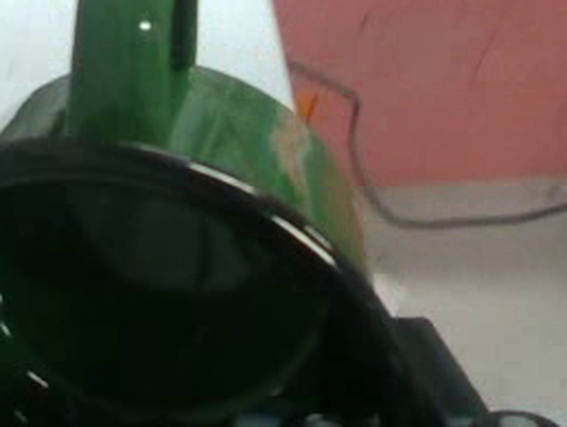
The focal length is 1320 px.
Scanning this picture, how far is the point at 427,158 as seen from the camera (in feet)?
4.506

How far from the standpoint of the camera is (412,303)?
1315mm

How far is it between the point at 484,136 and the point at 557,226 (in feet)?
0.426

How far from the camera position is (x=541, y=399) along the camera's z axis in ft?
4.207

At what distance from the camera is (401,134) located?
1.330 meters

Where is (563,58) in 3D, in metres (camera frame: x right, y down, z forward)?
(0.264, -0.149, 1.287)

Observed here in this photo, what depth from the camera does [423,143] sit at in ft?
4.433

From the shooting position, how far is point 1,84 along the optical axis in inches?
25.98

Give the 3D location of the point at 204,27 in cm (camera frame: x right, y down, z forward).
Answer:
(-4.2, -10.0, 70.4)

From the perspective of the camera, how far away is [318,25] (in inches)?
46.14

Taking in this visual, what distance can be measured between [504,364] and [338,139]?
10.49 inches

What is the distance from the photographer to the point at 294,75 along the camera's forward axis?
1.219 metres

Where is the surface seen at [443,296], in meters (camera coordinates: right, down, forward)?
(0.156, 0.081, 1.331)

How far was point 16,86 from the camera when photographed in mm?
661
